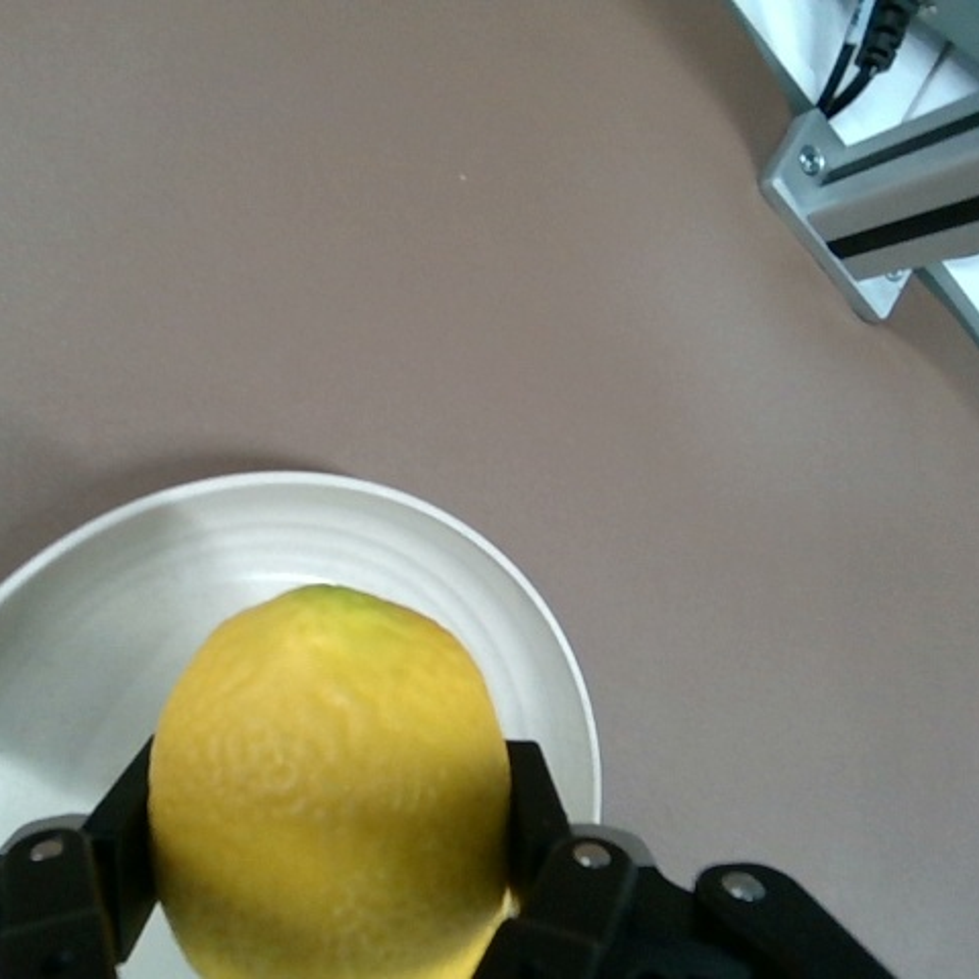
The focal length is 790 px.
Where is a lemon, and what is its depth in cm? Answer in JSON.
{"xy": [331, 769], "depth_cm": 11.2}
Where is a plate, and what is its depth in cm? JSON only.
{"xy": [41, 694], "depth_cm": 19.3}
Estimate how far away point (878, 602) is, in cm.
32.7
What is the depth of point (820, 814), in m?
0.316
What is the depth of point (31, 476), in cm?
20.1
